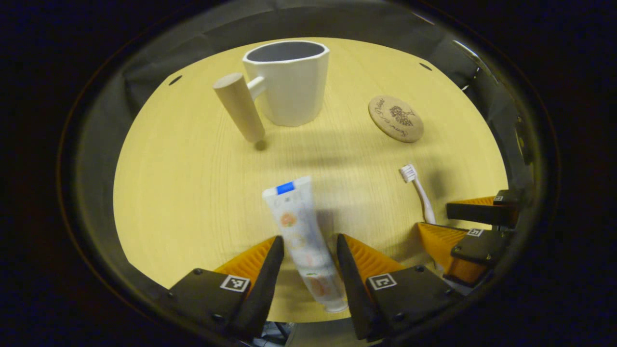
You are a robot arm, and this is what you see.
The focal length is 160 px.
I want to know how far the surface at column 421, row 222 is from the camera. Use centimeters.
The surface at column 421, row 222 lies at roughly 13.9 centimeters from the camera.
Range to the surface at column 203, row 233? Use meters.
In camera coordinates, the surface at column 203, row 233 has a depth of 0.137 meters.
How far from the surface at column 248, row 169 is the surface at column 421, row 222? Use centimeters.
The direct distance between the surface at column 421, row 222 and the surface at column 248, row 169 works out to 21.7 centimeters.
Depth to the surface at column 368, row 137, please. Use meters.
Looking through the camera, the surface at column 368, row 137 is about 0.176 meters away.
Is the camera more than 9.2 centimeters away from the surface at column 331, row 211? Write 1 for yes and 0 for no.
1
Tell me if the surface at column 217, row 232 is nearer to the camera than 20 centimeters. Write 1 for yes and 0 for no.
1
